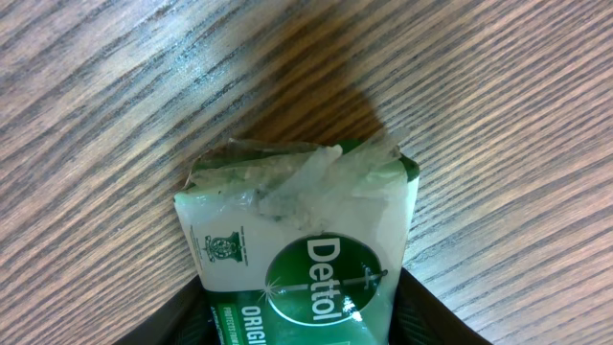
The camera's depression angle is 64°.
